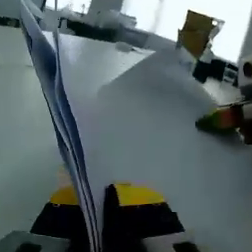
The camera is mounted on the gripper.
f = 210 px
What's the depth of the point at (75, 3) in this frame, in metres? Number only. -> 3.133
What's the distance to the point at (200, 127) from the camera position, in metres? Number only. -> 0.279
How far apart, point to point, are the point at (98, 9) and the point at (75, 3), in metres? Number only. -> 0.595
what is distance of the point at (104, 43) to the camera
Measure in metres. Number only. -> 1.237
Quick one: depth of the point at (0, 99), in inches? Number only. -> 9.2
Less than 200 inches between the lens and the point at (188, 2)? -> Yep.
